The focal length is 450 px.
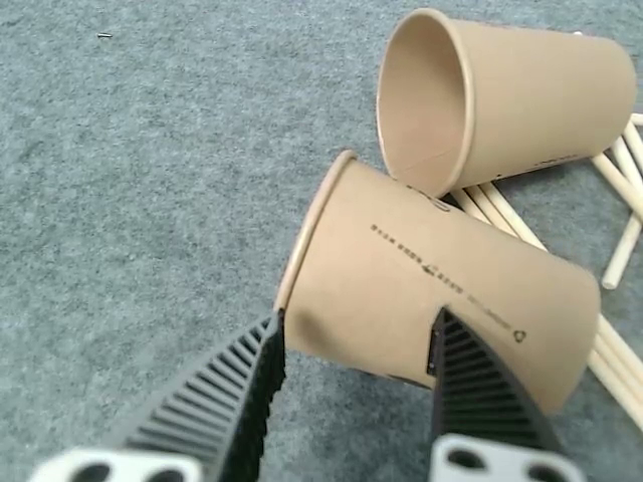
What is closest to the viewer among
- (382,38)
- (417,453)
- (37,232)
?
(417,453)

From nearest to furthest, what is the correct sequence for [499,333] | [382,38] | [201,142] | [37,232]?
[499,333]
[37,232]
[201,142]
[382,38]

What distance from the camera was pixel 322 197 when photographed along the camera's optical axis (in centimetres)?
12.6

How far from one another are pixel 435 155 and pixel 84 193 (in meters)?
0.166

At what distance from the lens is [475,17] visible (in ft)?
0.901

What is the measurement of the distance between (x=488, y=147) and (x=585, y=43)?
0.214 ft

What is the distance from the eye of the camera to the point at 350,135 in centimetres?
23.0

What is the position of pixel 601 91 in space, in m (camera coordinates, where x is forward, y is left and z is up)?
(0.175, -0.108, 0.059)

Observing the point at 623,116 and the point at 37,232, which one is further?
the point at 37,232

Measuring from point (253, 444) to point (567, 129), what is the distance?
0.524ft

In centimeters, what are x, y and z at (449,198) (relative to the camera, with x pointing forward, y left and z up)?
(20.8, -5.9, 2.1)

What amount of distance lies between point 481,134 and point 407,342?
7.8cm

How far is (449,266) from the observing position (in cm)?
12.4

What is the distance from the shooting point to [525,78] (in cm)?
15.8

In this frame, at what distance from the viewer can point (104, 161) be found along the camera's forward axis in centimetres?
22.8

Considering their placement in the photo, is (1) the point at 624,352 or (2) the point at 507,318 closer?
(2) the point at 507,318

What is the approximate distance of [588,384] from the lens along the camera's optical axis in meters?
0.164

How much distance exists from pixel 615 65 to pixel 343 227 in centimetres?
13.9

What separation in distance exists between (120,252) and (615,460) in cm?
20.6

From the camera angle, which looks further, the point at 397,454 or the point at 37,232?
the point at 37,232

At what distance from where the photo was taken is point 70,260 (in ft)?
0.656

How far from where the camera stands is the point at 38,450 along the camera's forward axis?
16.1 centimetres

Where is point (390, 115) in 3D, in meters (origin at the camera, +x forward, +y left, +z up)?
(0.208, -0.032, 0.059)
